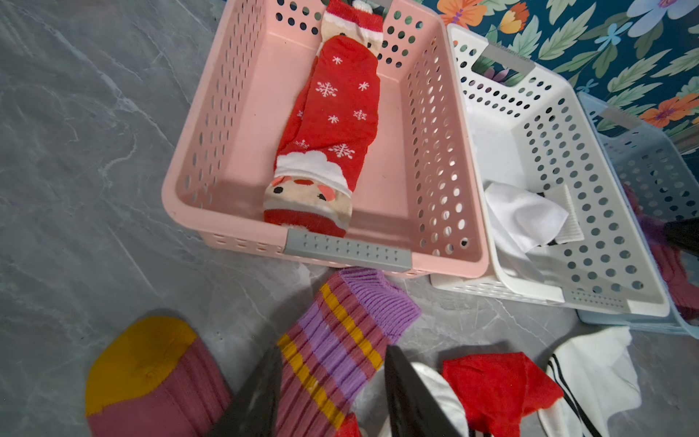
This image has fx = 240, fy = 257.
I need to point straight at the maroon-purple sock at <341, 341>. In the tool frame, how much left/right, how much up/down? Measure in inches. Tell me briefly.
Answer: Move 0.1 in to the right and 3.3 in down.
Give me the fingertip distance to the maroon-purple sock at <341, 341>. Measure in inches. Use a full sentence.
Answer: The maroon-purple sock at <341, 341> is located 4.3 in from the end effector's fingertips.
